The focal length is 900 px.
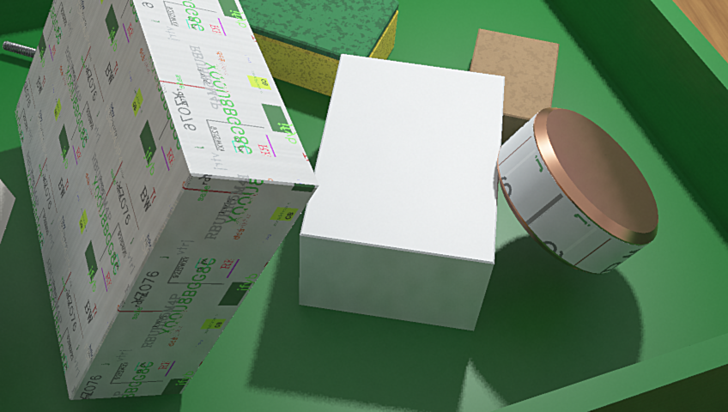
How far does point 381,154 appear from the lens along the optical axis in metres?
0.462

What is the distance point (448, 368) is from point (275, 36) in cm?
23.0

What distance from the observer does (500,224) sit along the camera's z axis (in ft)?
1.700

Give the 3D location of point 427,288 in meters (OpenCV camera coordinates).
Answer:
(0.032, 0.041, 0.448)

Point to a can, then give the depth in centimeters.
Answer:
(577, 191), 41.9 centimeters

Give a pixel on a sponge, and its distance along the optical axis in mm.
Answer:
[319, 36], 551 mm

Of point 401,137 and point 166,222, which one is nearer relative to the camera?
point 166,222

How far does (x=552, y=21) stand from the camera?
63.4cm

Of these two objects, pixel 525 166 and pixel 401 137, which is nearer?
pixel 525 166

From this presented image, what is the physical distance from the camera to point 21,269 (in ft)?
1.572

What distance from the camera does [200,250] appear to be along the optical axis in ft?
1.173

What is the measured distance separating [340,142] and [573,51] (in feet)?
0.747

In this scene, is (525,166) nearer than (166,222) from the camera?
No

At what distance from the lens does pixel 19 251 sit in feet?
1.596

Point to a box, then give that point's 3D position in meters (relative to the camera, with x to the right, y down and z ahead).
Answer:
(154, 183), at (-0.081, -0.009, 0.347)

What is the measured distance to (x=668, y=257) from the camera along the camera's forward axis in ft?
1.676

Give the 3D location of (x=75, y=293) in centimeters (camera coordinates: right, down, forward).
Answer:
(-13.2, 4.0, 41.2)

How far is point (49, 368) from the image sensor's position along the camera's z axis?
444mm

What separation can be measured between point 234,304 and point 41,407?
116 millimetres

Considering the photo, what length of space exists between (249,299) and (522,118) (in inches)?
7.68
